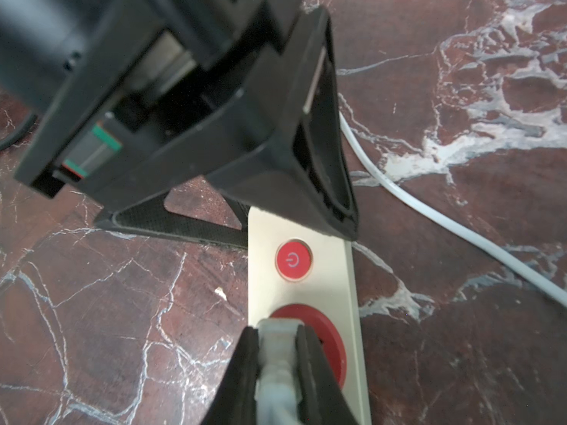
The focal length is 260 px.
Q: Which of the two, the round red button or the pale plug, is further from the camera?
A: The round red button
Q: Looking at the picture, what's the actual width of the round red button?
A: 1.6cm
